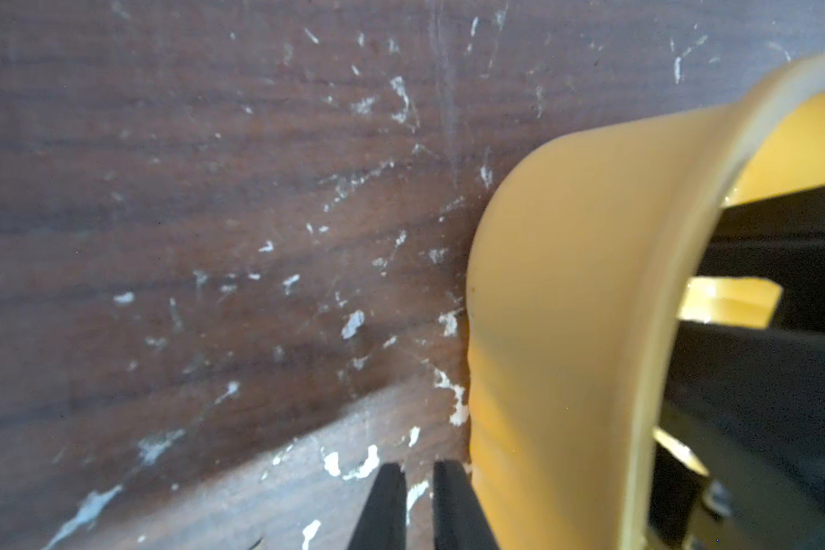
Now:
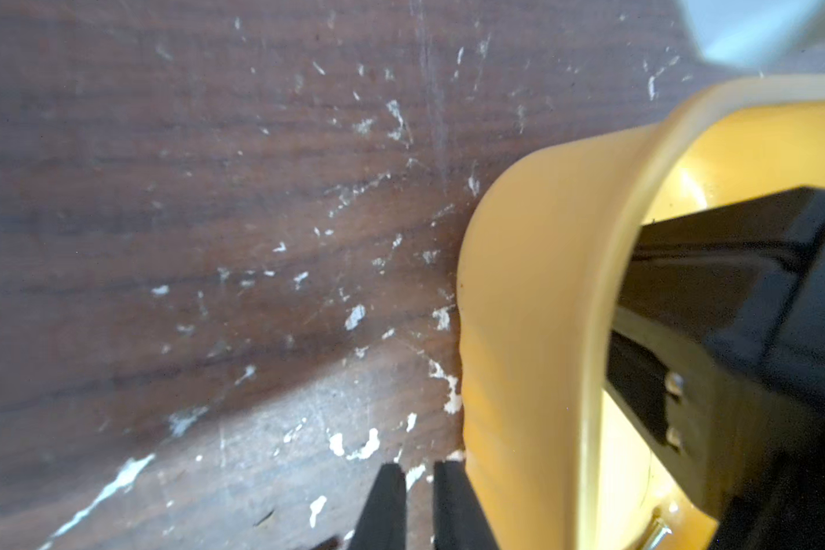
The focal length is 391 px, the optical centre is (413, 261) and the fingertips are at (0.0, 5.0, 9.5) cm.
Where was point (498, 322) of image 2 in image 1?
[519, 335]
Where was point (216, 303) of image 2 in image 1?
[192, 312]
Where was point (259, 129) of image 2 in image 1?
[240, 107]
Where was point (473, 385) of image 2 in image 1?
[481, 394]
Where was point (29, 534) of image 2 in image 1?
out of view
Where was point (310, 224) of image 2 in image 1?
[302, 220]
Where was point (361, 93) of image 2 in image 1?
[361, 67]
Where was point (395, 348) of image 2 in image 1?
[398, 357]
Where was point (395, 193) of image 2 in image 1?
[400, 184]
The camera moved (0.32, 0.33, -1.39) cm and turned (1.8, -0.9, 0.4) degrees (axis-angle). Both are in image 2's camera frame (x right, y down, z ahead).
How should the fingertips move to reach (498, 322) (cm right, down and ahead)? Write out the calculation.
Match in image 1: (519, 335)
Lens distortion: small
Corrected for the turn = (519, 335) rotated by (-1.8, 0.9, -0.4) degrees = (527, 347)
Parallax in x = 527 - 498 = 29 px
Pixels from centre = 527 - 413 = 114 px
Depth = (focal length * move right - pixels from centre * move ahead) / parallax = (391 * 0.32 - 114 * (-1.39)) / 29 = (125.12 - (-158.46)) / 29 = 283.58 / 29 = 9.8 cm
Right of the camera = (x - centre x) * depth / focal length = (498 - 413) * 9.8 / 391 = 2.1 cm
Down from the camera = (y - centre y) * depth / focal length = (322 - 261) * 9.8 / 391 = 1.5 cm
Offset = (right, down, depth) - fingertips = (2.1, 1.5, 9.8) - (0.0, 5.0, 9.5) = (2.1, -3.5, 0.3) cm
Between the fingers? no
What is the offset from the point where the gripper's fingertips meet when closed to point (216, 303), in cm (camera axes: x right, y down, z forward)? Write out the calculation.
Match in image 1: (192, 312)
Lens distortion: small
Corrected for the turn = (192, 312) rotated by (-1.8, 0.9, -0.4) degrees = (199, 326)
Parallax in y = 326 - 303 = 23 px
Pixels from centre = 326 - 261 = 65 px
Depth = (focal length * move down - pixels from centre * move ahead) / parallax = (391 * 0.33 - 65 * (-1.39)) / 23 = (129.03 - (-90.35)) / 23 = 219.38 / 23 = 9.5 cm
Right of the camera = (x - centre x) * depth / focal length = (216 - 413) * 9.5 / 391 = -4.8 cm
Down from the camera = (y - centre y) * depth / focal length = (303 - 261) * 9.5 / 391 = 1.0 cm
Offset = (right, down, depth) - fingertips = (-4.8, 1.0, 9.5) - (0.0, 5.0, 9.5) = (-4.8, -4.0, 0.0) cm
Between the fingers? no
